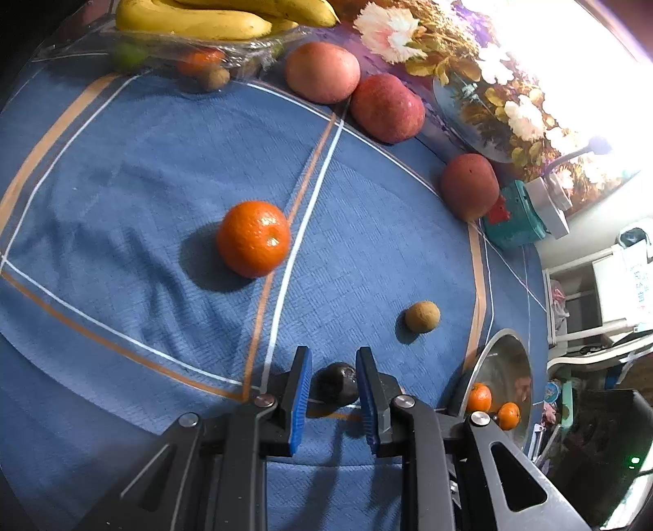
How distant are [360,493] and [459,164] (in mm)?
319

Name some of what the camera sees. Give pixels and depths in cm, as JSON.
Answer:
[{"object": "dark fruit", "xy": [337, 384], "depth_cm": 13.4}]

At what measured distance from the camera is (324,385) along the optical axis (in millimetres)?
139

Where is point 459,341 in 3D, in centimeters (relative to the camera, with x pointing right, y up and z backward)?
(12.1, -5.1, -21.0)

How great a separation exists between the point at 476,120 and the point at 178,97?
324 mm

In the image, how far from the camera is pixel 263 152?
6.01 inches

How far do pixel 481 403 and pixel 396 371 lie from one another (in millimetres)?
95

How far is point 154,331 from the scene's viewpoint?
0.333 ft

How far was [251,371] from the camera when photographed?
0.405ft

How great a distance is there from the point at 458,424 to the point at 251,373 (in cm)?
10.2

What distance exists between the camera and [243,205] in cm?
11.1

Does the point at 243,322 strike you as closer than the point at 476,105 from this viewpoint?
Yes

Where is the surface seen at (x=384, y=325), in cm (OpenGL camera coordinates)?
(3.8, -2.7, -17.3)

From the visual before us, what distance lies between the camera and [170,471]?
4.3cm

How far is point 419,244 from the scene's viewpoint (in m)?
0.208

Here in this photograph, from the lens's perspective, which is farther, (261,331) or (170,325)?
(261,331)

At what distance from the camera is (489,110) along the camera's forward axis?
20.5cm

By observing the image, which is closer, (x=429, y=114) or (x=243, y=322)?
(x=243, y=322)
